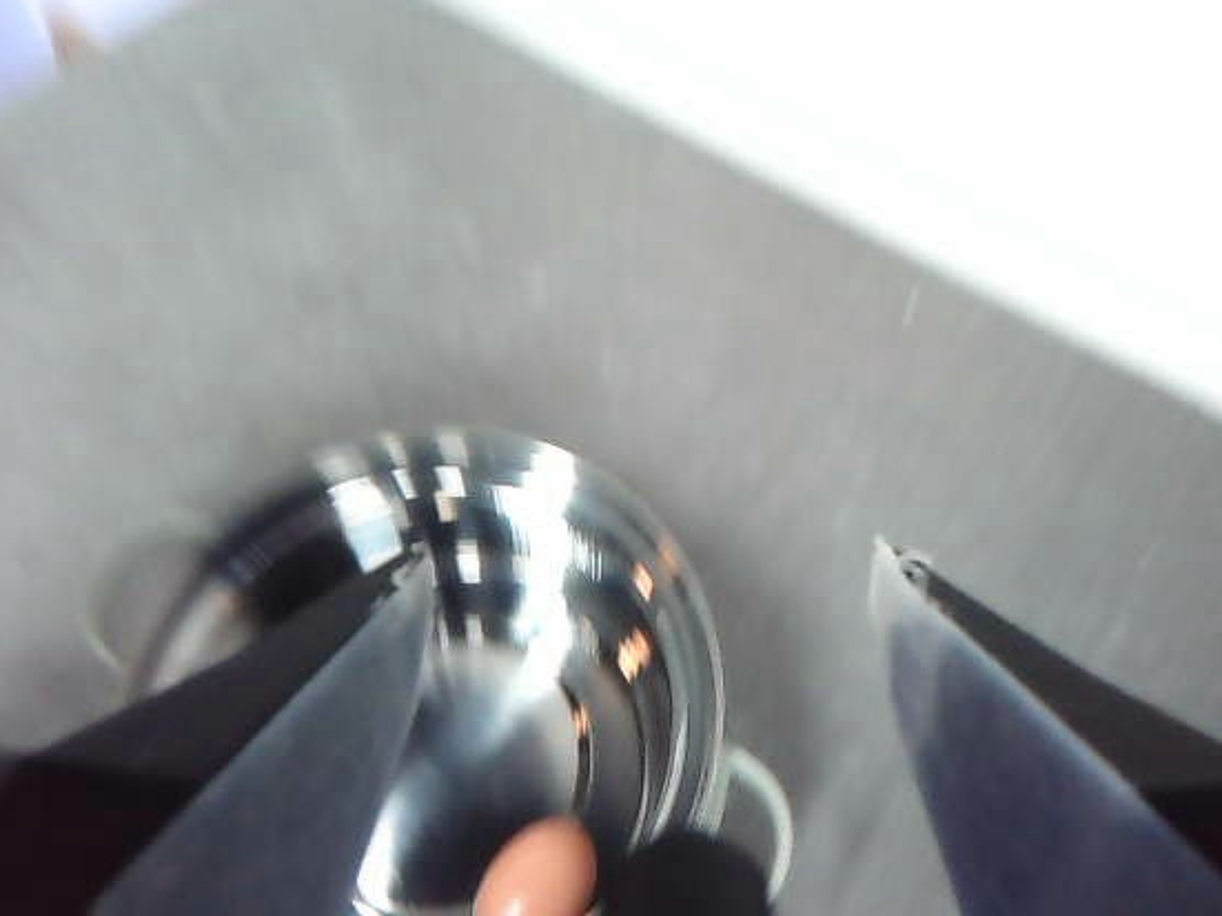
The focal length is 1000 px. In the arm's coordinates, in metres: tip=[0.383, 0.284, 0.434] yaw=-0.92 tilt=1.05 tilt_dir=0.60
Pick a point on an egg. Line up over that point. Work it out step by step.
Egg: pixel (540, 870)
Going straight down, the gripper lands: below the picture
Gap right in the picture ~ -0.019 m
Gap up in the picture ~ 0.032 m
Picture right, in the arm's axes = (cos(yaw), sin(yaw)) = (cos(-0.92), sin(-0.92)) = (0.606, -0.796)
Picture up, in the arm's axes = (-sin(yaw), cos(yaw)) = (0.796, 0.606)
Move = gap right * picture right + gap up * picture up = -0.019 * (0.606, -0.796) + 0.032 * (0.796, 0.606) = (0.014, 0.035) m
New position = tip + move = (0.383, 0.284) + (0.014, 0.035) = (0.397, 0.319) m
Length of the move = sqrt(0.014**2 + 0.035**2) = 0.038 m
Lined up already (within 0.02 m)? 0.038 >= 0.02, so no
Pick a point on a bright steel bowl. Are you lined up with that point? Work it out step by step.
Bright steel bowl: pixel (480, 586)
Going straight down, the gripper lands: below the picture
Gap right in the picture ~ -0.057 m
Gap up in the picture ~ 0.148 m
Picture right, in the arm's axes = (cos(yaw), sin(yaw)) = (cos(-0.92), sin(-0.92)) = (0.606, -0.796)
Picture up, in the arm's axes = (-sin(yaw), cos(yaw)) = (0.796, 0.606)
Move = gap right * picture right + gap up * picture up = -0.057 * (0.606, -0.796) + 0.148 * (0.796, 0.606) = (0.083, 0.135) m
New position = tip + move = (0.383, 0.284) + (0.083, 0.135) = (0.466, 0.419) m
Length of the move = sqrt(0.083**2 + 0.135**2) = 0.158 m
Lined up (within 0.02 m)? 0.158 >= 0.02, so no
